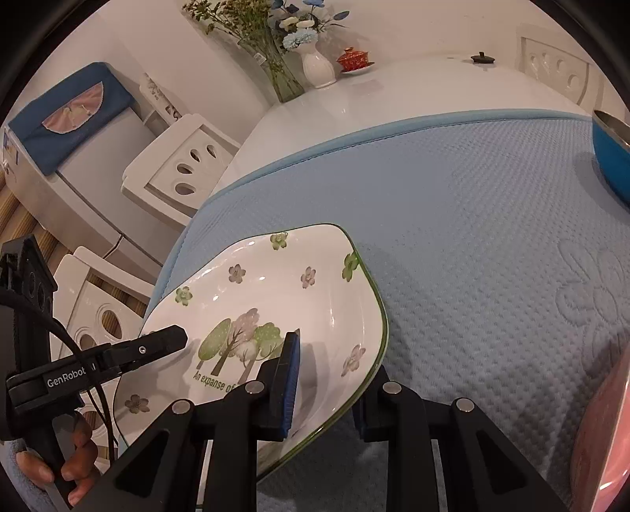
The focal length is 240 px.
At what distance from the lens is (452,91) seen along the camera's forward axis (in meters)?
0.279

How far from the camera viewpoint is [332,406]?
7.4cm

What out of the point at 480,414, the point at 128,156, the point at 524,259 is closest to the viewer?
the point at 480,414

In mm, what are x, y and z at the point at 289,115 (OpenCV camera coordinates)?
(-71, -389, 502)

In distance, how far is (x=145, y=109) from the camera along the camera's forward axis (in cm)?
65.6

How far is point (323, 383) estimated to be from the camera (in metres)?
0.107

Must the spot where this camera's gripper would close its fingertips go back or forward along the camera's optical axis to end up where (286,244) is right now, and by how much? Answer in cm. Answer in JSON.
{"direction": "forward", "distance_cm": 3.4}

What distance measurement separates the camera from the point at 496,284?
4.36 inches

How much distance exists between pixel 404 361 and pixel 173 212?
47.1cm

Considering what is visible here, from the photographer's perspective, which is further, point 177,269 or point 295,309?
point 177,269

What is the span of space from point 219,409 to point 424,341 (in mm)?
102

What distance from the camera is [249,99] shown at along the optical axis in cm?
57.3

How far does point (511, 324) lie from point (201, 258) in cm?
28.8

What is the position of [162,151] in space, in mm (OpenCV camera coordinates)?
(-349, -273, 406)

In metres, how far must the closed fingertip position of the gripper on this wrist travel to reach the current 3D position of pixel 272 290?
0.052

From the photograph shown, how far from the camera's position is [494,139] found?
163 millimetres

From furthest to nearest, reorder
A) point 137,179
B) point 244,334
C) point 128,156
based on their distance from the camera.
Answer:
point 128,156, point 137,179, point 244,334

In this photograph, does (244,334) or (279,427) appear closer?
(279,427)

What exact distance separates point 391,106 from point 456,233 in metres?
0.304

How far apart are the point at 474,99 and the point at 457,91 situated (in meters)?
0.054

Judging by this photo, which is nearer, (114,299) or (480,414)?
(480,414)

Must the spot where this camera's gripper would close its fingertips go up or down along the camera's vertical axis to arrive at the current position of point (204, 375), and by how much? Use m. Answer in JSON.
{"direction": "down", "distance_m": 0.039}

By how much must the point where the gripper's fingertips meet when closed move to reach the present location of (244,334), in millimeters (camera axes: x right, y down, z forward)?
(-52, 6, 27)

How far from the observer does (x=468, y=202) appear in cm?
14.5

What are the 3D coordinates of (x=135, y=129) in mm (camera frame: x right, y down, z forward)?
(-779, -611, 666)

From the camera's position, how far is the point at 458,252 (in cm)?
13.2

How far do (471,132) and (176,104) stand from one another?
0.835 metres
